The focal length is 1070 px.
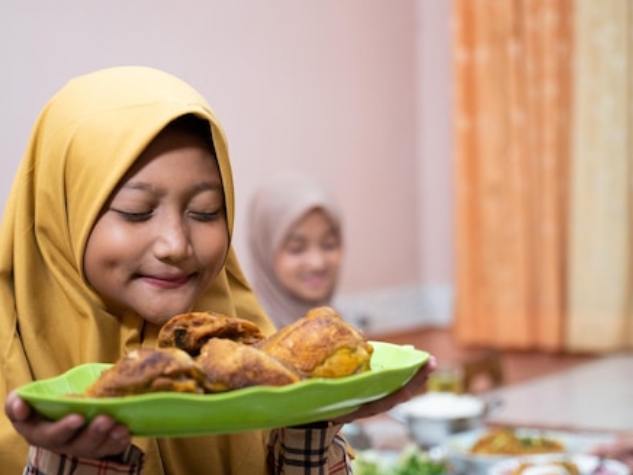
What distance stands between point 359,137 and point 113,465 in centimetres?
353

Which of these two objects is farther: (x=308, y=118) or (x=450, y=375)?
(x=308, y=118)

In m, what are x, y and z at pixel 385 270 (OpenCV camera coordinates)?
(0.30, 0.15, 4.68)

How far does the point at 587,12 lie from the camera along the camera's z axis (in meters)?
4.13

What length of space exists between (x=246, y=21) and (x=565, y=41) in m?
1.31

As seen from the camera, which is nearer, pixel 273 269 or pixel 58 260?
pixel 58 260

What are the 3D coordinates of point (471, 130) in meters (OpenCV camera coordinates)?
(0.65, -0.45, 4.52)

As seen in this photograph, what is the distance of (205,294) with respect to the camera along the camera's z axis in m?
1.34

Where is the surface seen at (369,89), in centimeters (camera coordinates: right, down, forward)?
(22, -62, 452)

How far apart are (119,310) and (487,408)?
1.60 meters

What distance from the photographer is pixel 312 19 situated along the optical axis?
421 cm

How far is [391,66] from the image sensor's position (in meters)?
4.65

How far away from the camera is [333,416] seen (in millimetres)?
1060

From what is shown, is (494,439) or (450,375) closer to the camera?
(494,439)

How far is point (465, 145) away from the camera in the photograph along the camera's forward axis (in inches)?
178

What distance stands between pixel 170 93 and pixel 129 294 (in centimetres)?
23

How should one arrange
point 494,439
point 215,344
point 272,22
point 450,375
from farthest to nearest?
point 272,22 → point 450,375 → point 494,439 → point 215,344

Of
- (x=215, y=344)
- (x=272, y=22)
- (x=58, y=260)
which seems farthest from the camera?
(x=272, y=22)

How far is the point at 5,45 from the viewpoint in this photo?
305 cm

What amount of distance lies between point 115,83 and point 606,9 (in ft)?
10.5

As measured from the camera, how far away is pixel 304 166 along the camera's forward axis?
4.16m

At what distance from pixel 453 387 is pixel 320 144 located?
4.96ft

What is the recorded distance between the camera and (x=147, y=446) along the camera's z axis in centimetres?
126
